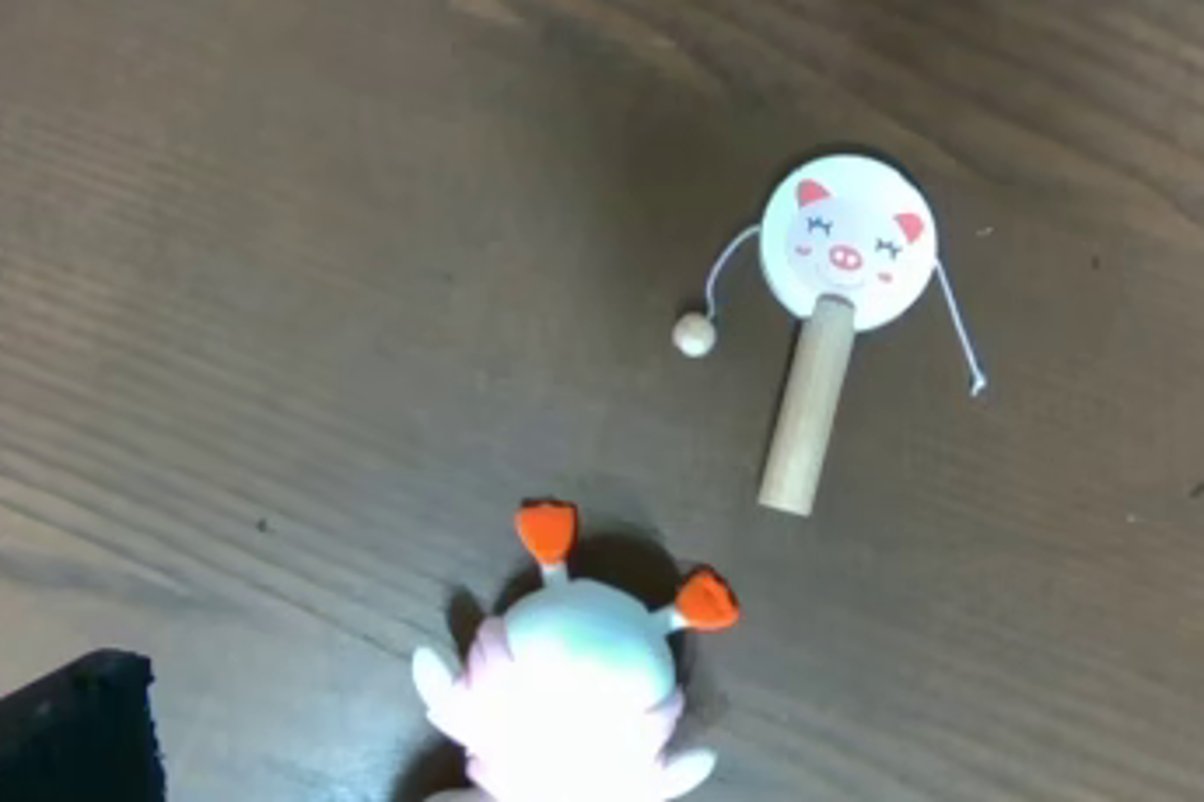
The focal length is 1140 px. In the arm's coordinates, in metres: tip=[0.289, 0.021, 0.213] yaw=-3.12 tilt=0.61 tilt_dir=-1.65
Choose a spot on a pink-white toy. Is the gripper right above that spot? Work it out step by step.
Pink-white toy: at (561, 698)
Spot straight below the gripper: (621, 558)
Error right in the image ≈ -0.015 m
Error up in the image ≈ -0.030 m
Image right, in the arm's axes = (cos(yaw), sin(yaw)) = (cos(-3.12), sin(-3.12)) = (-1.000, -0.022)
Image up, in the arm's axes = (-sin(yaw), cos(yaw)) = (0.022, -1.000)
Move = error right × image right + error up × image up = -0.015 × (-1.000, -0.022) + (-0.030) × (0.022, -1.000) = (0.014, 0.030) m
New position = tip + move = (0.289, 0.021) + (0.014, 0.030) = (0.303, 0.051) m
Distance to move = √(0.014² + 0.030²) = 0.033 m
Lined up (within 0.02 m)? 0.033 ≥ 0.02, so no
